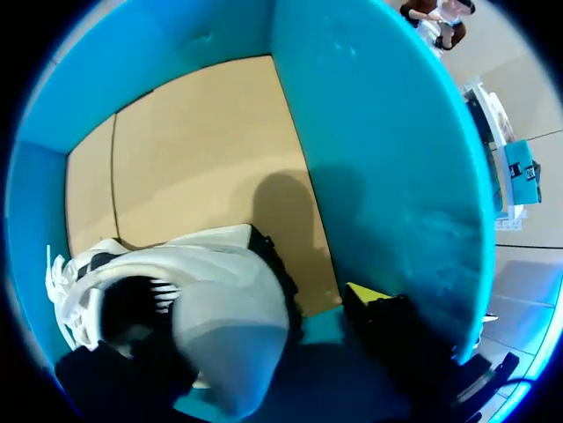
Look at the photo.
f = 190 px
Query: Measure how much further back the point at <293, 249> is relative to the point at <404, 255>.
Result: 3.6 inches
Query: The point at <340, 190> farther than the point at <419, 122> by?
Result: 2.7 inches
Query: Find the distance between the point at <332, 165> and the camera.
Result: 4.4 inches
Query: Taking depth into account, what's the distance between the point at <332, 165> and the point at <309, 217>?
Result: 2.3 inches
